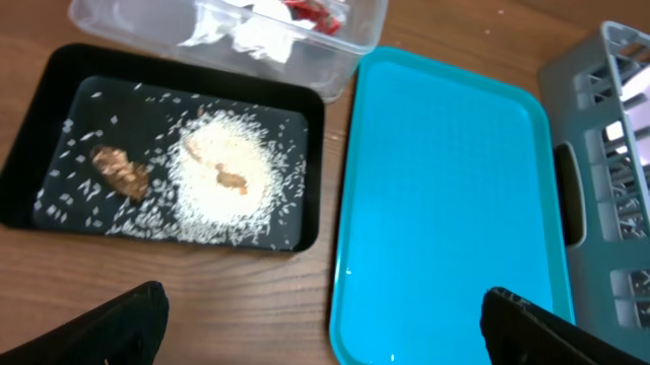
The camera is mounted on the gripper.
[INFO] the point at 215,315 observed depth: 30.9 cm.
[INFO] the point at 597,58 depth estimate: 45.8 cm.
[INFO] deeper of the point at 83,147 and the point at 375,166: The point at 375,166.
